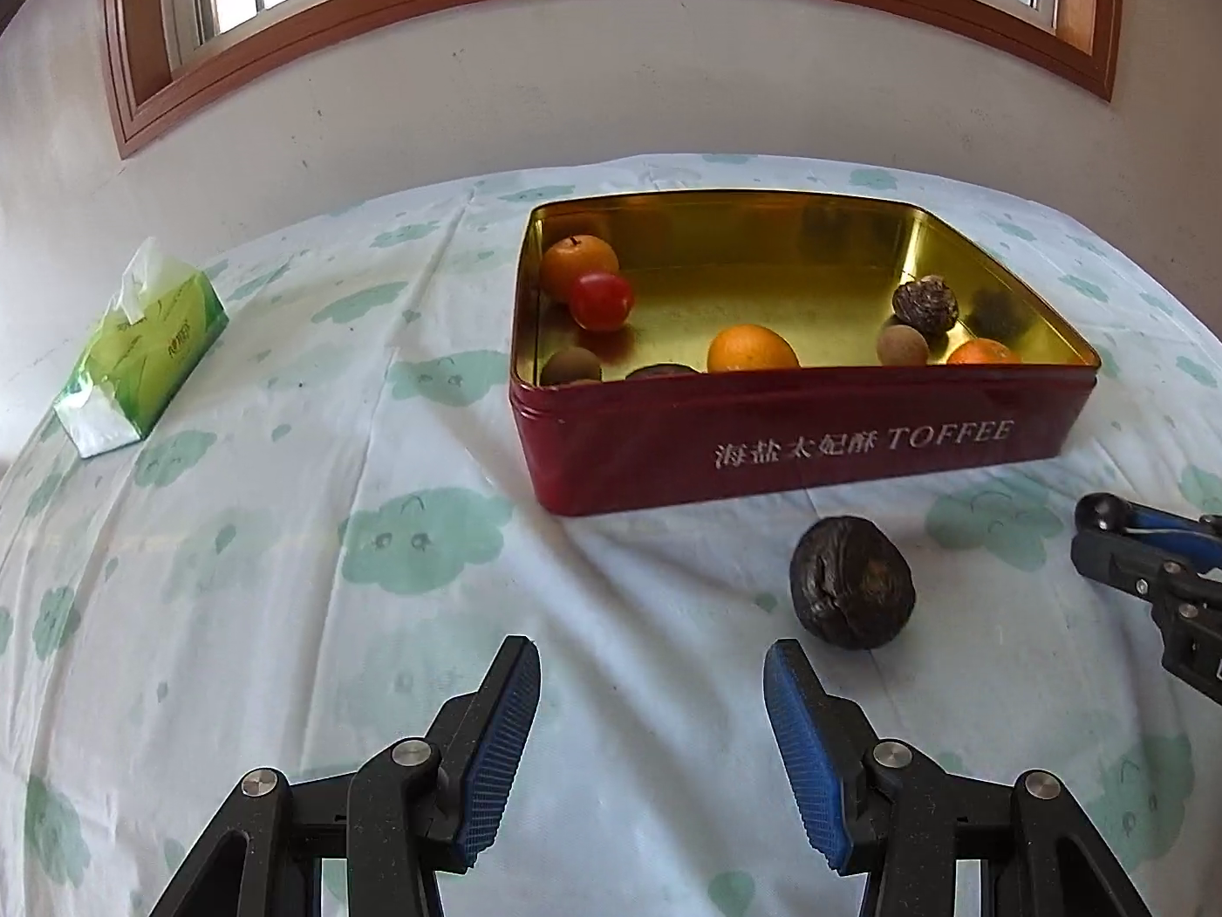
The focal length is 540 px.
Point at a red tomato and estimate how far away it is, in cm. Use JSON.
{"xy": [601, 300], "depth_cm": 23.0}
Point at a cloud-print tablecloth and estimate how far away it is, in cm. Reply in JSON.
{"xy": [296, 581], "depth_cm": 16.0}
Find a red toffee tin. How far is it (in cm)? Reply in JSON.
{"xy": [821, 441], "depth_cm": 16.6}
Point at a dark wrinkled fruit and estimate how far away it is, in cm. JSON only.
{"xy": [925, 303], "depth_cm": 23.8}
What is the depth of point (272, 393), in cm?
23.5
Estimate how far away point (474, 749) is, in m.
0.08
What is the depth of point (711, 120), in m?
0.53
